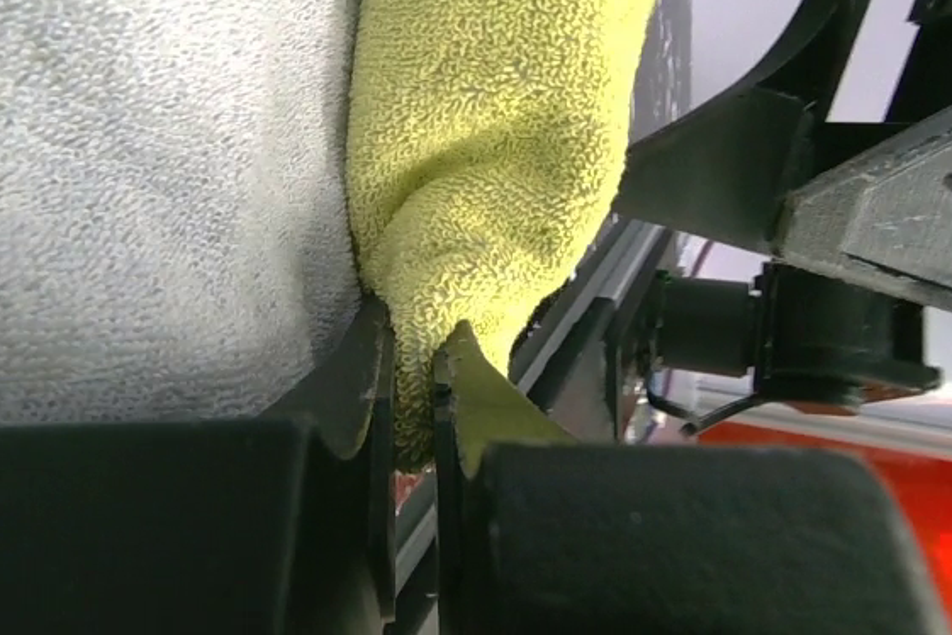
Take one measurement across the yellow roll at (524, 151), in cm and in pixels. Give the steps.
Actual size ≈ 5.6 cm
Edges: (348, 137), (623, 160)
Apparent size = √((623 − 348)² + (160 − 137)²) = 276 px
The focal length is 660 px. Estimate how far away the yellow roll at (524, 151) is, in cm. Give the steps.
Distance = focal length × actual size ÷ apparent size = 660 × 5.6 ÷ 276 = 13.4 cm
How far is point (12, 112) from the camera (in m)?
0.087
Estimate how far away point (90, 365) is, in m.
0.099
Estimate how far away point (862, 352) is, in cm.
35.4
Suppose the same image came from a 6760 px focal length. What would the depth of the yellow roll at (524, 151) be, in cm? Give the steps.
Distance = focal length × actual size ÷ apparent size = 6760 × 5.6 ÷ 276 = 137.2 cm
